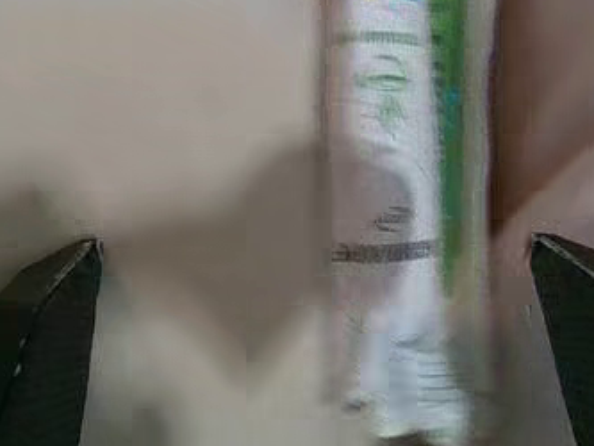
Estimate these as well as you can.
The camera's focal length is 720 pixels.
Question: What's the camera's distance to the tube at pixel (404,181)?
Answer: 15 centimetres

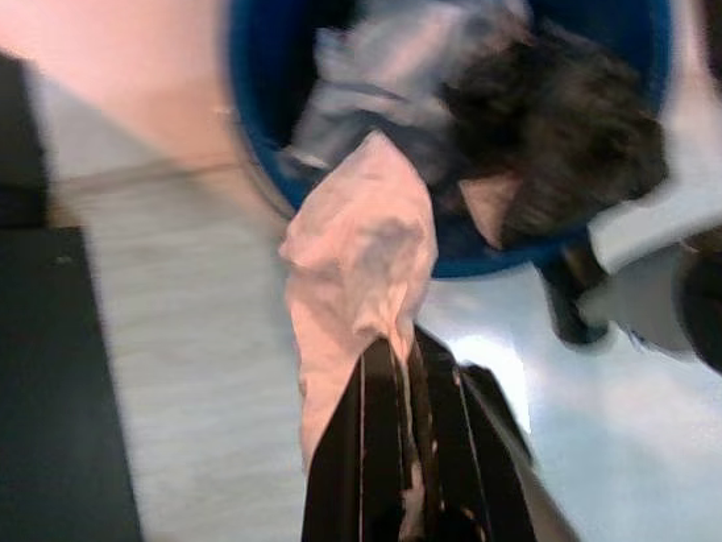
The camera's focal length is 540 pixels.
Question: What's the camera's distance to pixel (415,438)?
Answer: 8 centimetres

